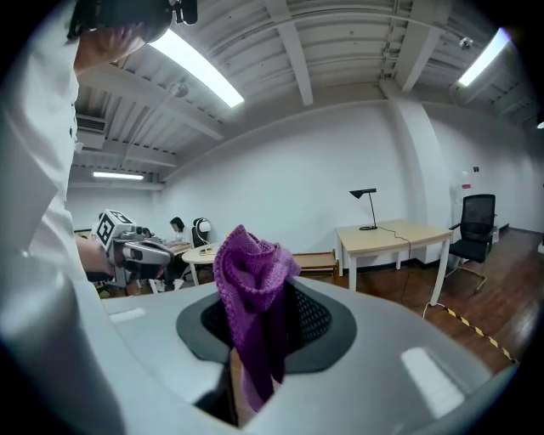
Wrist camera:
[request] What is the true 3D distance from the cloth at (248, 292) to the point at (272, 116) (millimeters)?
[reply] ~2274 millimeters
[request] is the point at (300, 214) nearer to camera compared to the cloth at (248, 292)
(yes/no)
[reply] No.
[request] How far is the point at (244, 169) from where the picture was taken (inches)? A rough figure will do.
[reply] Roughly 82 inches from the viewpoint.
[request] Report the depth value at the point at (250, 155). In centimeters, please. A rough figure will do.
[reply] Roughly 202 centimeters from the viewpoint.
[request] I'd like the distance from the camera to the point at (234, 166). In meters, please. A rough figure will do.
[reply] It's roughly 2.14 meters from the lens.
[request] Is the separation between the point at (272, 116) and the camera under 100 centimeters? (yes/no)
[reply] No.
